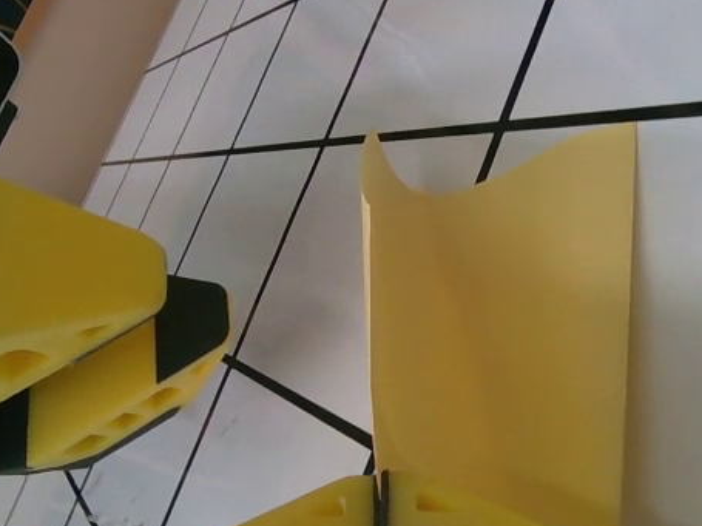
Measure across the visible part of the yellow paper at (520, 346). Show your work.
Physical size ~ 5.3 cm
Edges: (371, 346), (627, 346)
Apparent size = 627 - 371 = 256 px
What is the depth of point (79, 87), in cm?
59.9
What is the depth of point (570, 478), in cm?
12.2
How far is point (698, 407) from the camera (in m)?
0.113
